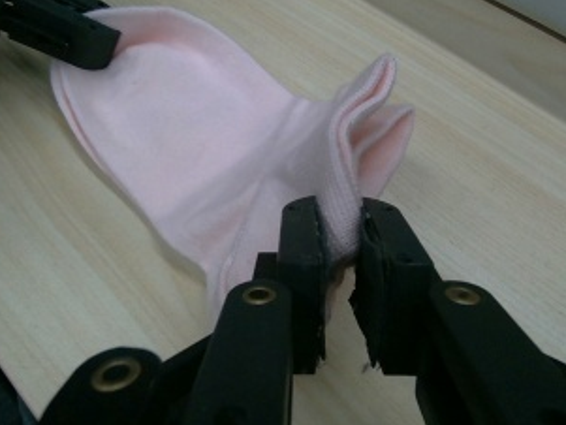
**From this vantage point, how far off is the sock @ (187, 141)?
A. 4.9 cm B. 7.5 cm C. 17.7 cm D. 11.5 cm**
C.

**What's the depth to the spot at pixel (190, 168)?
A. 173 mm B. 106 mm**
A.

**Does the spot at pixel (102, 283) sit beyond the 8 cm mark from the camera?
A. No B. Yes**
B.

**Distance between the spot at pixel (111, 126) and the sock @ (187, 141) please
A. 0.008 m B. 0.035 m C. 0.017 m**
B.

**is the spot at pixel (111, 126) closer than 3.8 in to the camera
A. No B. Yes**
A.

